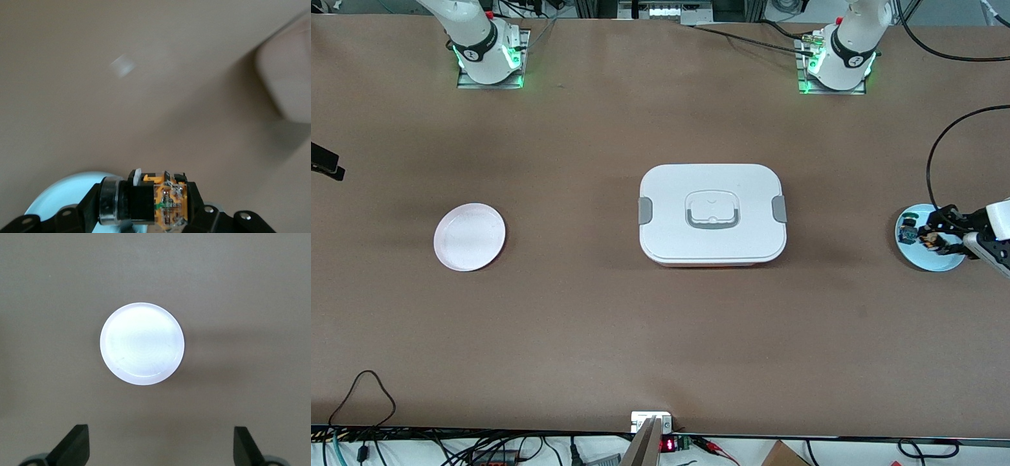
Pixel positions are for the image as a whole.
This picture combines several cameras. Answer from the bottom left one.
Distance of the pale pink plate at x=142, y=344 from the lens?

55.1 centimetres

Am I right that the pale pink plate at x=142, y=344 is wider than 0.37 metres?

no

